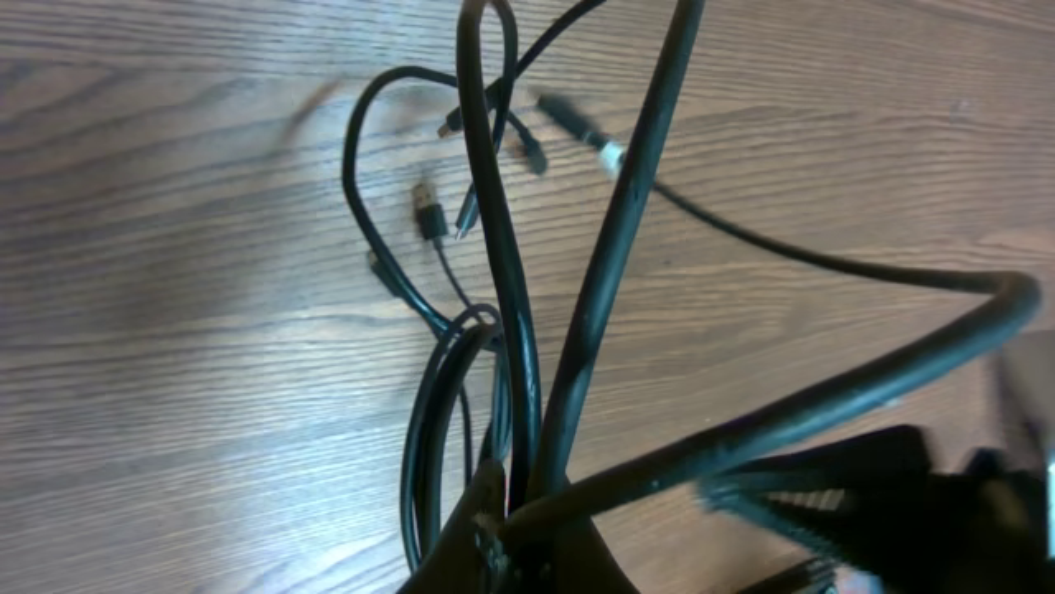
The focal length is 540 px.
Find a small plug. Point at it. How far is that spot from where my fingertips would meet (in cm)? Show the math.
Where the fingertips would meet: at (523, 487), depth ≈ 9.5 cm
Small plug: at (431, 216), depth ≈ 31.0 cm
Forward = object depth - fingertip depth = 31.0 - 9.5 = 21.5 cm
Right of the fingertips ≈ -5.6 cm
Down from the fingertips ≈ -8.0 cm
Straight-line distance = √(forward² + right² + down²) = √(21.5² + (-5.6)² + (-8.0)²) = 23.6 cm
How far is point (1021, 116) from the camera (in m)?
0.546
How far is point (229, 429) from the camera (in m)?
0.297
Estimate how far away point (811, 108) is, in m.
0.418
